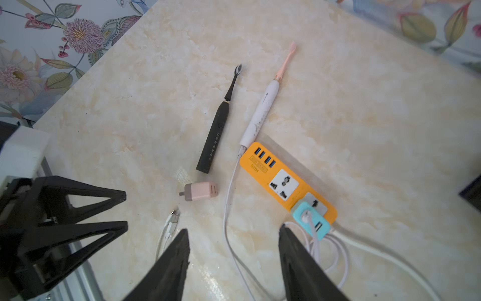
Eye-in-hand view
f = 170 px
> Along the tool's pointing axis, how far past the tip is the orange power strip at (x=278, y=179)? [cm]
15.3
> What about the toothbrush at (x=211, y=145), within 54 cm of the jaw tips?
yes
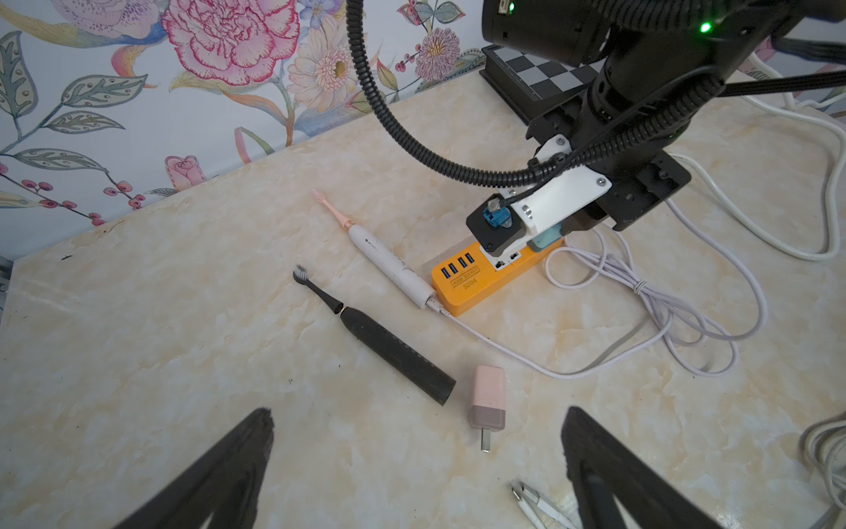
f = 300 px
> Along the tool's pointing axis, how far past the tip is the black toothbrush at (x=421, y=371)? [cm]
14.0
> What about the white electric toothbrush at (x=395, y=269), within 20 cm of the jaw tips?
no
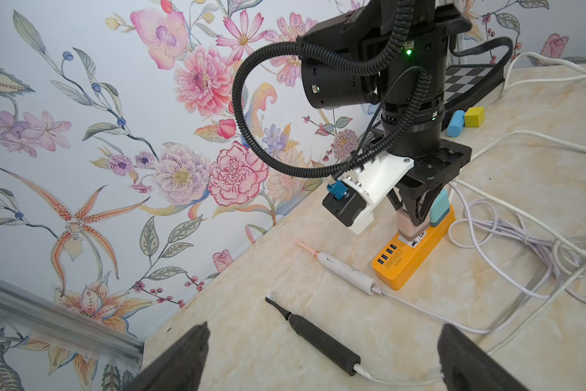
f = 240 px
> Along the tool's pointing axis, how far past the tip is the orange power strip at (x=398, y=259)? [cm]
22.4
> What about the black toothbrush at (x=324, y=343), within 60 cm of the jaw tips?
yes
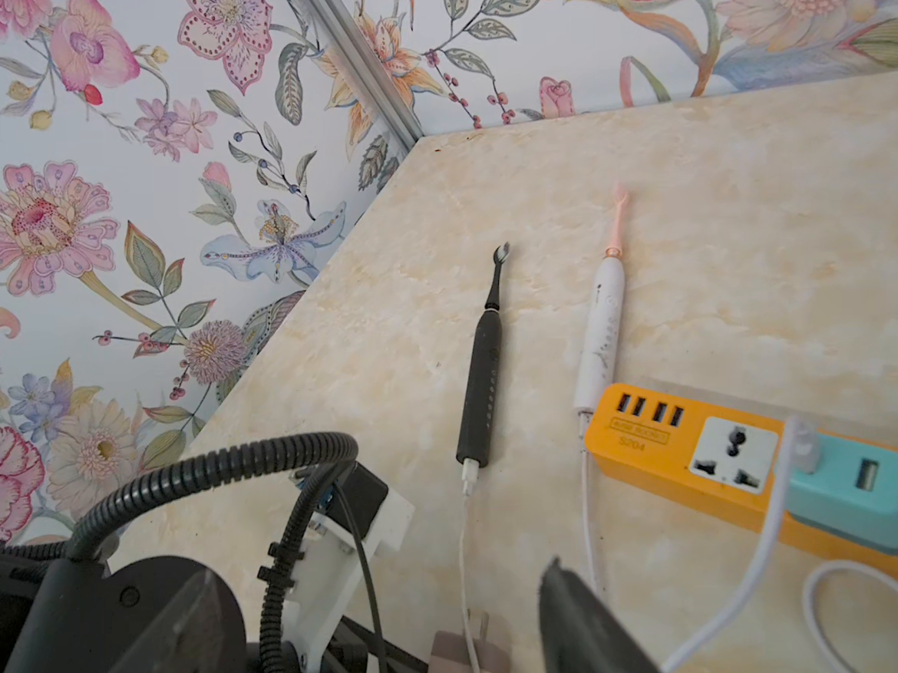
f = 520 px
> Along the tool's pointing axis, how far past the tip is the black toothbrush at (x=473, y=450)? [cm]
24.1
